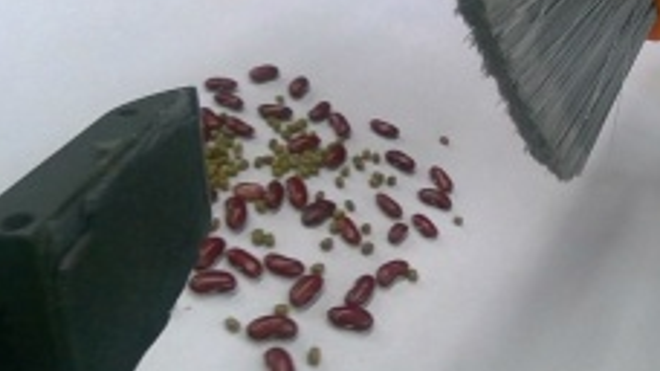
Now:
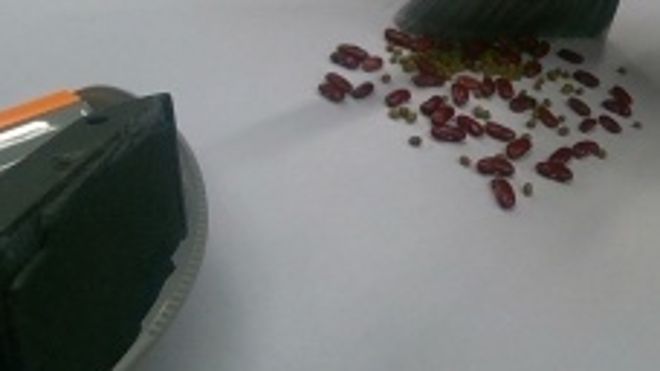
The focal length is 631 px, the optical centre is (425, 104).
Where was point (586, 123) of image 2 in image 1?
[395, 230]
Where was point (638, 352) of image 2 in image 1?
out of view
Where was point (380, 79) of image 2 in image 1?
hidden
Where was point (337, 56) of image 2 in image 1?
hidden
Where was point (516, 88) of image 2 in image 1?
[312, 189]
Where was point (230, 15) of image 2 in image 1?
out of view
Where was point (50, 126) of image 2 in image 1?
out of view
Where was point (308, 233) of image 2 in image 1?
out of view
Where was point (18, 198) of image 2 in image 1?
on the gripper
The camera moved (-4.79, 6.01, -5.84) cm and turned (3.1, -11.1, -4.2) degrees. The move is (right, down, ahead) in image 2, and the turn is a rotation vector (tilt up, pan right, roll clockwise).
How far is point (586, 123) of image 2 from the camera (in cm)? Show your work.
Same point in image 1: (395, 230)
Lens distortion: small
With the camera's turn undone = (395, 230) rotated by (-3.1, 11.1, 4.2) degrees = (508, 269)
Parallax in y = 269 - 123 = 146 px
Pixels from centre = 269 - 104 = 165 px
Depth = (focal length × move down - pixels from centre × move ahead) / parallax = (631 × 6.01 - 165 × (-5.84)) / 146 = (3792.31 - (-963.6)) / 146 = 4755.91 / 146 = 32.6 cm
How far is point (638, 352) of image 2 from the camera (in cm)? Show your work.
Same point in image 1: out of view, so can't triangulate
Estimated depth ≈ 21.7 cm
